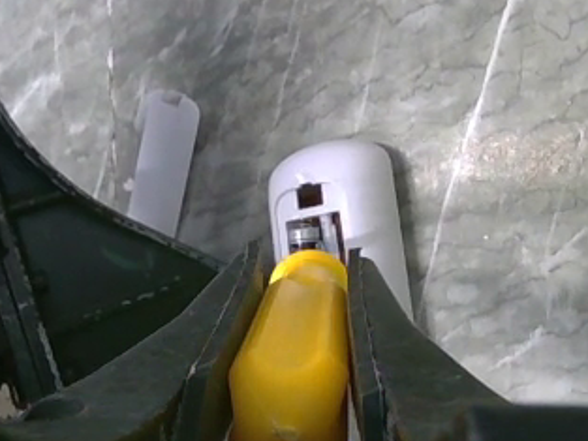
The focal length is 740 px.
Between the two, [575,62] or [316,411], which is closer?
[316,411]

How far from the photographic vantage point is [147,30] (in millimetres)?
308

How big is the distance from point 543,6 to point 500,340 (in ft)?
0.332

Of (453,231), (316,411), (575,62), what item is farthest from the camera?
(453,231)

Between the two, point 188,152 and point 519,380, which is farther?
point 188,152

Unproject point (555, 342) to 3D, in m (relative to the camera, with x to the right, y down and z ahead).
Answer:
(0.076, 0.035, 0.212)

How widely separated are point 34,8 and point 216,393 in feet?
1.033

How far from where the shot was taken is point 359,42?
9.85 inches

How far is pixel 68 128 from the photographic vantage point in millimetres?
336

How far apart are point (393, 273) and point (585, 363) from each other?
0.203ft

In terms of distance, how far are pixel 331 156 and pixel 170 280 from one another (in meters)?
0.066

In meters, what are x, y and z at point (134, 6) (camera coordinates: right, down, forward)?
(-0.068, -0.091, 0.313)

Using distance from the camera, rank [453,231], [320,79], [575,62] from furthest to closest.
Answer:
[320,79] > [453,231] > [575,62]

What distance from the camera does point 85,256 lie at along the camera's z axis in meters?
0.233

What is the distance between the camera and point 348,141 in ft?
0.788

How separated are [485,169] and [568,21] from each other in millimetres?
50

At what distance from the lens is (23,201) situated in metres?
0.226

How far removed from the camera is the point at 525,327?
0.218 meters

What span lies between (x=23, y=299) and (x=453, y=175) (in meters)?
0.133

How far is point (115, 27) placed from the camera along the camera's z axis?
0.320 metres

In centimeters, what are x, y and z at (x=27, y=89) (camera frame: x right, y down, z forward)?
(-12.6, -6.3, 35.4)

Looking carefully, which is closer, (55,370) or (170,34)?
(55,370)

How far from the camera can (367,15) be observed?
0.815 feet
